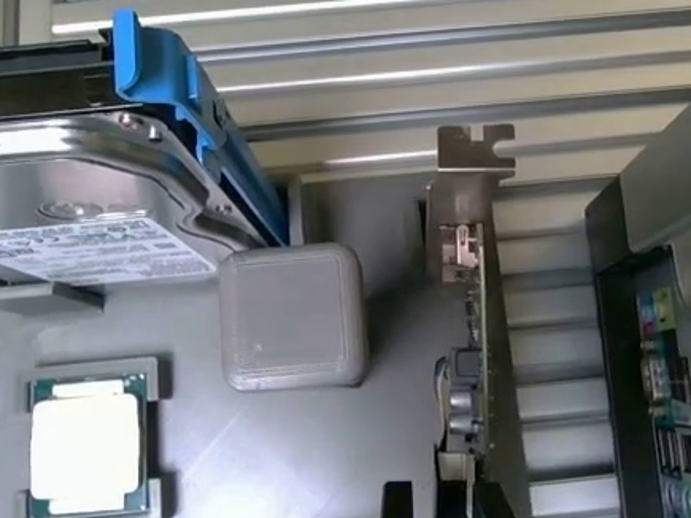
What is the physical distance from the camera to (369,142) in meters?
0.290

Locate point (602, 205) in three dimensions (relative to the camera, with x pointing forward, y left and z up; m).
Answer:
(0.246, -0.104, 0.022)

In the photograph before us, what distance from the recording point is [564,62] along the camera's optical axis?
0.291 meters

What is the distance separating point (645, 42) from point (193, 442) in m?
0.276

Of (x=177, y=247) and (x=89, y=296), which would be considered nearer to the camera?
(x=177, y=247)

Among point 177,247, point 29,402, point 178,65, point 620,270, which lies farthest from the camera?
point 29,402

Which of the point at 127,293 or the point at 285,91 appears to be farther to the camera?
the point at 285,91

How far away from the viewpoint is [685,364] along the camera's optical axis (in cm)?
20.6

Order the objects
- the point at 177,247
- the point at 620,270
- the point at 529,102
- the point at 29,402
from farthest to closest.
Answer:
the point at 529,102, the point at 29,402, the point at 620,270, the point at 177,247

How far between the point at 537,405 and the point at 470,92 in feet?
0.479

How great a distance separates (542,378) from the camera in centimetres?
25.9

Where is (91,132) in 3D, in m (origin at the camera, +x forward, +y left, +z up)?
(0.136, 0.053, 0.026)

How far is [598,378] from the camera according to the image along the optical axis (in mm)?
256

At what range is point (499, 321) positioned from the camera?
0.262 meters

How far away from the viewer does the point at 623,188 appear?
220 millimetres

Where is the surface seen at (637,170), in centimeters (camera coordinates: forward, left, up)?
(20.8, -10.1, 3.1)

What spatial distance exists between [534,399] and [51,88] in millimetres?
210

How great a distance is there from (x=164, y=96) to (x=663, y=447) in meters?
0.214

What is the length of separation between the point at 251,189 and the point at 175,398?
0.371 ft

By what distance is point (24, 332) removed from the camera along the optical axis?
279mm

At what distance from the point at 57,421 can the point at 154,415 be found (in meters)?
0.036

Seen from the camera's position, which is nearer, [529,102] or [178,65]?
[178,65]

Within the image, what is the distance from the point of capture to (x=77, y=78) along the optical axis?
0.131 m
